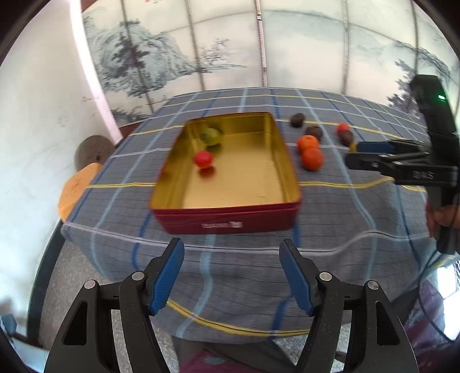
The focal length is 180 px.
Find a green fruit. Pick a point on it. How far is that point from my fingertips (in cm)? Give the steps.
Where the fingertips would meet: at (230, 240), depth ≈ 13.1 cm
Green fruit: at (211, 136), depth ≈ 32.1 cm
Ahead = object depth - fingertip depth = 32.1 - 13.1 = 19.0 cm
Right of the fingertips ≈ -3.6 cm
Down from the fingertips ≈ -14.5 cm
Total distance = sqrt(ahead^2 + right^2 + down^2) = sqrt(19.0^2 + (-3.6)^2 + (-14.5)^2) = 24.2 cm
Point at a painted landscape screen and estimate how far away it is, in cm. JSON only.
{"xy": [230, 43], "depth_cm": 76.4}
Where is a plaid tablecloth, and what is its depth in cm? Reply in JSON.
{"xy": [359, 218], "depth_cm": 19.5}
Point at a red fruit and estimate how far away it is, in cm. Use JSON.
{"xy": [203, 159], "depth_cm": 28.3}
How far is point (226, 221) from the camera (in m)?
0.190
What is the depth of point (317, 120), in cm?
38.5
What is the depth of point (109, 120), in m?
1.353
